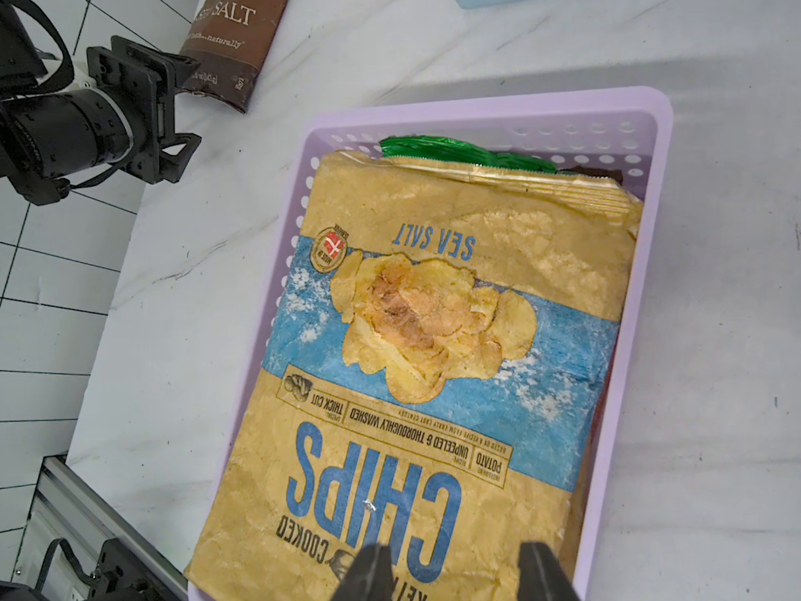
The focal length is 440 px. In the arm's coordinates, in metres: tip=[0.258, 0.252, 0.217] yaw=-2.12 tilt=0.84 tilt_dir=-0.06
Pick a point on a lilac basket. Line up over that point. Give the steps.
Lilac basket: pixel (657, 179)
Going straight down, the gripper lands at: (582, 500)
Error right in the picture: about 0.045 m
Error up in the picture: about 0.135 m
Picture right, in the arm's axes = (cos(yaw), sin(yaw)) = (cos(-2.12), sin(-2.12)) = (-0.522, -0.853)
Picture up, in the arm's axes = (-sin(yaw), cos(yaw)) = (0.853, -0.522)
Move = error right * picture right + error up * picture up = 0.045 * (-0.522, -0.853) + 0.135 * (0.853, -0.522) = (0.092, -0.109) m
Target = tip + move = (0.258, 0.252) + (0.092, -0.109) = (0.350, 0.143) m
Length of the move = sqrt(0.092^2 + (-0.109)^2) = 0.143 m
Lined up already (within 0.02 m)? 0.143 >= 0.02, so no
